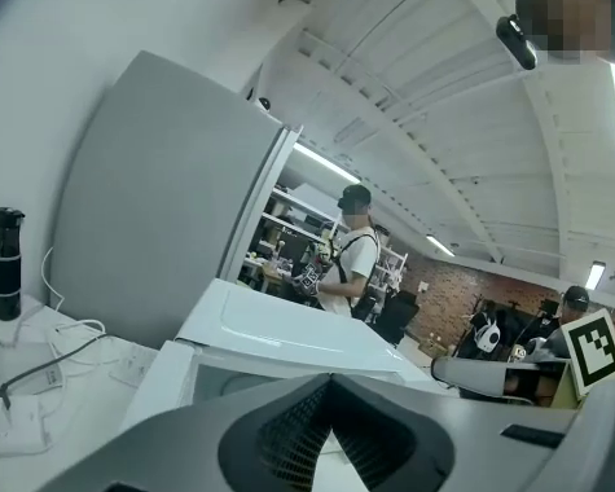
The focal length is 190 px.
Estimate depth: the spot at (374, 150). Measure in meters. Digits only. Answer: 2.867
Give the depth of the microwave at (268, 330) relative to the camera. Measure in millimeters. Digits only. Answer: 299
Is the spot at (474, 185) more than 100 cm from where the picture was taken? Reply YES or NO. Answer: YES
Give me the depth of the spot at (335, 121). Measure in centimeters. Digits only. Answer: 262.1
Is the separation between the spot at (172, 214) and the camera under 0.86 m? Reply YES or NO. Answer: YES
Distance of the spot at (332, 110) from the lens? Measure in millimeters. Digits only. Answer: 2439
